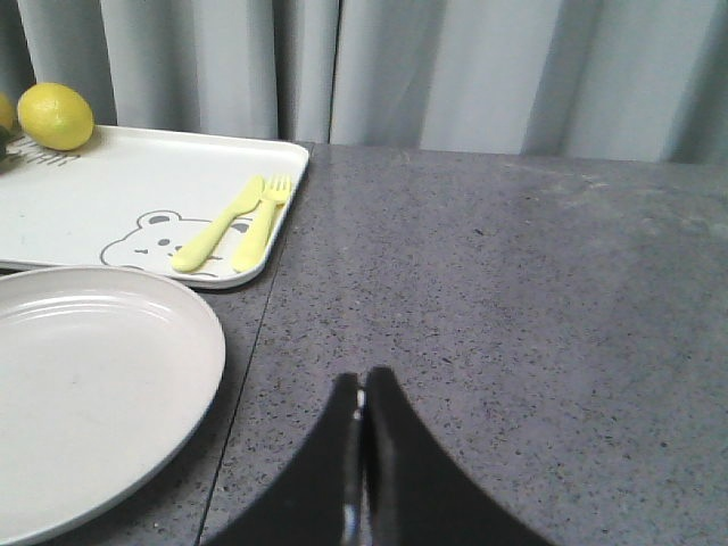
<question>Which one's nearer, the spot at pixel x=295, y=479 or the spot at pixel x=352, y=165?</question>
<answer>The spot at pixel x=295, y=479</answer>
<question>Is the spot at pixel x=447, y=479 nearer the camera than the spot at pixel x=504, y=117 is? True or false?</question>
<answer>True</answer>
<question>Of the two, the spot at pixel x=466, y=507 and the spot at pixel x=240, y=49, which one is farther back?</question>
<answer>The spot at pixel x=240, y=49</answer>
<question>What distance separates the spot at pixel x=451, y=521 from the camera? I need it in centimeters.</question>
<answer>6.4 centimetres</answer>
<question>how far apart the spot at pixel x=295, y=479 and the spot at pixel x=352, y=165
I need it in centimeters.</question>
<answer>55.8 centimetres</answer>
